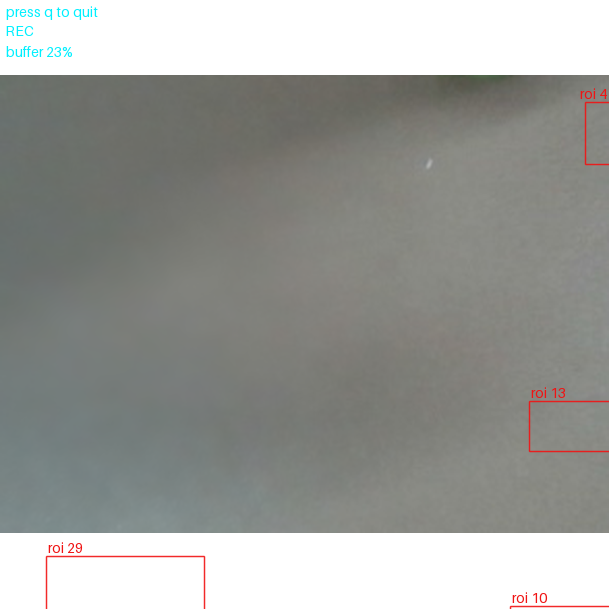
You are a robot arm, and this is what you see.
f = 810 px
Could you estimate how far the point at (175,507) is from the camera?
From the look of it, the point at (175,507) is 19.2 centimeters from the camera.
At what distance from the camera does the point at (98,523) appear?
The camera sees the point at (98,523) at a depth of 19.5 centimeters.
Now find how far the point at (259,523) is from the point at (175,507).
The distance of the point at (175,507) from the point at (259,523) is about 2.0 centimeters.
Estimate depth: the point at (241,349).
The camera is separated from the point at (241,349) by 19.1 centimeters.
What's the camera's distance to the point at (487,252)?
The depth at the point at (487,252) is 18.1 centimeters.
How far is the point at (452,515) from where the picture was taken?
The z-distance from the camera to the point at (452,515) is 18.0 centimeters.
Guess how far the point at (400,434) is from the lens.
Along the camera's viewing axis, the point at (400,434) is 18.3 centimeters out.
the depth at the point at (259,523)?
From the lens, the point at (259,523) is about 18.8 centimeters away.
